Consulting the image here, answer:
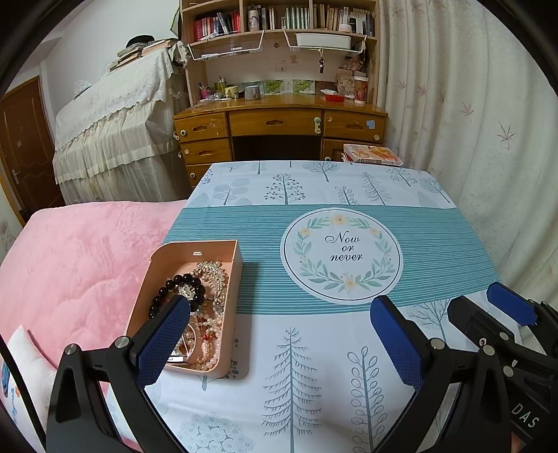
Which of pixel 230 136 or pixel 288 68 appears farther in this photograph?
pixel 288 68

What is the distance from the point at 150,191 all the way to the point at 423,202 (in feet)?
4.794

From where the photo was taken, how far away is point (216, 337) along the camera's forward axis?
0.768 ft

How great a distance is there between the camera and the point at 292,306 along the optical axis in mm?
267

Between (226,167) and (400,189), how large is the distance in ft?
1.502

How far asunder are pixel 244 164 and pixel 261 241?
11.83 inches

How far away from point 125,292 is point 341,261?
501 mm

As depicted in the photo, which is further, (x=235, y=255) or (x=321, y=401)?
(x=235, y=255)

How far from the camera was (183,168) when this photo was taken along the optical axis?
1.321 metres

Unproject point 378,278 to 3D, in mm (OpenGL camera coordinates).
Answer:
(147, -62, -287)

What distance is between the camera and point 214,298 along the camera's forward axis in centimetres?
27.1

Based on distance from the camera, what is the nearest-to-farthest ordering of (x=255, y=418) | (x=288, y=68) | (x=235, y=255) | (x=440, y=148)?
(x=255, y=418), (x=235, y=255), (x=440, y=148), (x=288, y=68)

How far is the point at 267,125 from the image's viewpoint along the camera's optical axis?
100.8 cm

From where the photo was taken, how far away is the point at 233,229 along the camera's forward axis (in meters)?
0.376

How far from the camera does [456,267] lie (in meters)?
0.281

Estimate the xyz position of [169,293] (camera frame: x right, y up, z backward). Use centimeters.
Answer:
(-15.9, -8.4, -27.9)

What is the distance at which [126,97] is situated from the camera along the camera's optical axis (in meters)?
0.894

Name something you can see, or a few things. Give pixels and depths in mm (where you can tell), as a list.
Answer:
- tangled black bead bracelet (174, 282)
- tree-print tablecloth (314, 366): 209 mm
- open peach plastic tray (233, 279): 258 mm
- table (314, 383): 194 mm
